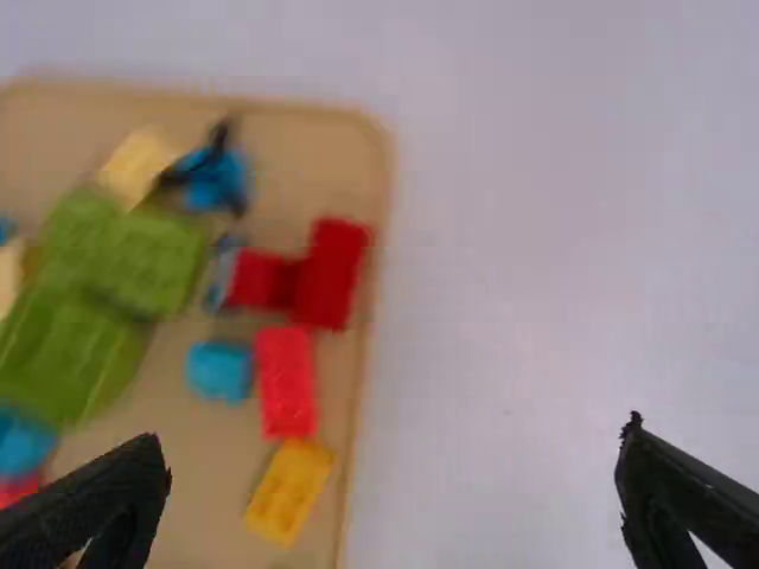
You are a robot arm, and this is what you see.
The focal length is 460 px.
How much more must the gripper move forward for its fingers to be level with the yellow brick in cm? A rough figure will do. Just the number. 11
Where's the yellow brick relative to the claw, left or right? left
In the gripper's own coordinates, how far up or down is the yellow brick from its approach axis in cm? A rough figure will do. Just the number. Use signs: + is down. 15
